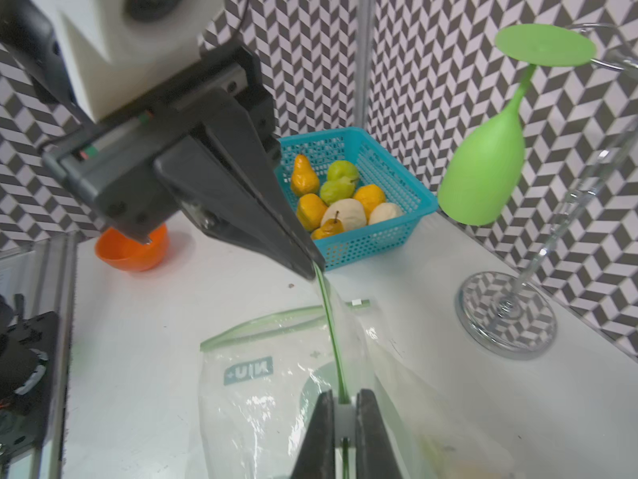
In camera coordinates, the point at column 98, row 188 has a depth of 10.6 centimetres.
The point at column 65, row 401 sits 34.8 centimetres from the camera.
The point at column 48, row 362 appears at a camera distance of 37.6 centimetres.
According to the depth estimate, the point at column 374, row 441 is 6.8 centimetres from the camera.
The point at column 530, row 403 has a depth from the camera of 35.0 centimetres.
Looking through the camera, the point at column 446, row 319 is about 43.4 centimetres away.
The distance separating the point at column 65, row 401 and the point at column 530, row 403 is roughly 61.5 centimetres.
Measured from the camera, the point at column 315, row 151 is 68.4 centimetres away.
